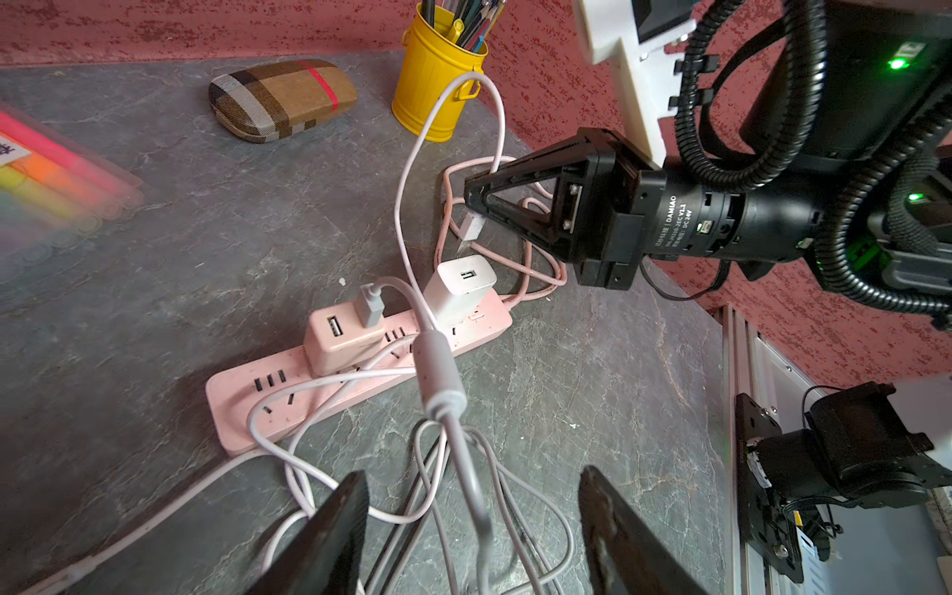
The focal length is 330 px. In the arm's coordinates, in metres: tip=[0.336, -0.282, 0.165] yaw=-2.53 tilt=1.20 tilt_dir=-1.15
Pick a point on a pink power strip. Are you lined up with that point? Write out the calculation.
Pink power strip: pixel (242, 385)
Where the gripper would land if it went straight down: (364, 538)
Offset right in the image ≈ -0.089 m
Offset up in the image ≈ 0.063 m
Image right, in the arm's axes = (cos(yaw), sin(yaw)) = (cos(-2.53), sin(-2.53)) = (-0.819, -0.574)
Image up, in the arm's axes = (-sin(yaw), cos(yaw)) = (0.574, -0.819)
Move = offset right * image right + offset up * image up = -0.089 * (-0.819, -0.574) + 0.063 * (0.574, -0.819) = (0.109, -0.001) m
New position = tip + move = (0.336, -0.282) + (0.109, -0.001) = (0.445, -0.283) m
Length of the move = sqrt(0.109^2 + (-0.001)^2) = 0.109 m
Lined up (within 0.02 m)? 0.109 >= 0.02, so no
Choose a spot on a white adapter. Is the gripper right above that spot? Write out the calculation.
White adapter: pixel (464, 277)
Where the gripper would land if it went straight down: (364, 538)
Offset right in the image ≈ 0.025 m
Offset up in the image ≈ 0.135 m
Image right, in the arm's axes = (cos(yaw), sin(yaw)) = (cos(-2.53), sin(-2.53)) = (-0.819, -0.574)
Image up, in the arm's axes = (-sin(yaw), cos(yaw)) = (0.574, -0.819)
Move = offset right * image right + offset up * image up = 0.025 * (-0.819, -0.574) + 0.135 * (0.574, -0.819) = (0.057, -0.125) m
New position = tip + move = (0.336, -0.282) + (0.057, -0.125) = (0.393, -0.407) m
Length of the move = sqrt(0.057^2 + (-0.125)^2) = 0.137 m
Lined up (within 0.02 m)? 0.137 >= 0.02, so no
